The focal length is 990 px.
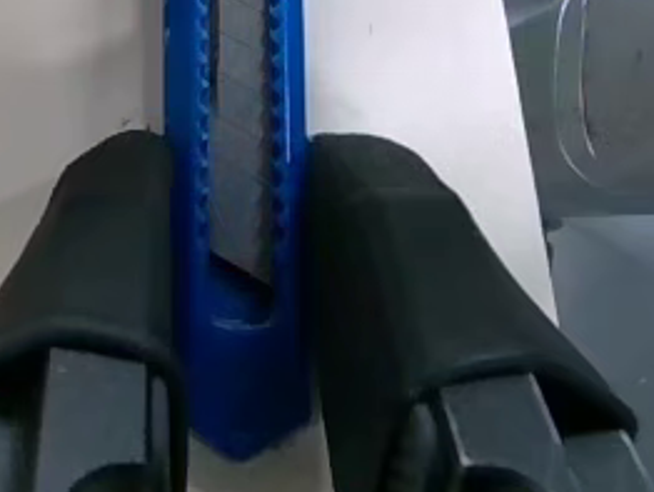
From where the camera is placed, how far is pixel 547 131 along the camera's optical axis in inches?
14.01

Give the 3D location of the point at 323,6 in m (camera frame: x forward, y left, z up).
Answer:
(0.115, 0.000, 0.028)

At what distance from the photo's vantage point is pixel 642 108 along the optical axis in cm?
32.1

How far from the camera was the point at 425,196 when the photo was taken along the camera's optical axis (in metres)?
0.08

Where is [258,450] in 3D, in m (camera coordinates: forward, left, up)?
(0.093, 0.007, -0.019)

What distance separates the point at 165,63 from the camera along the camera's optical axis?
10.4 cm

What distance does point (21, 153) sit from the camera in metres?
0.10

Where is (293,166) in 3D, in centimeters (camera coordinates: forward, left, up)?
(9.9, 0.4, 0.8)

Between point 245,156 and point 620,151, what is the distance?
25.9cm

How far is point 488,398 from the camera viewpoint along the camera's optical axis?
6.7cm

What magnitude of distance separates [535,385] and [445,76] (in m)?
0.06

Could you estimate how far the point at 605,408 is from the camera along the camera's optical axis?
68 millimetres

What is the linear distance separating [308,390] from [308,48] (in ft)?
0.13

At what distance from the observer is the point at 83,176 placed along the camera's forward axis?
0.09m

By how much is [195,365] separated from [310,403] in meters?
0.01

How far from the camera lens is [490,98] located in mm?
116
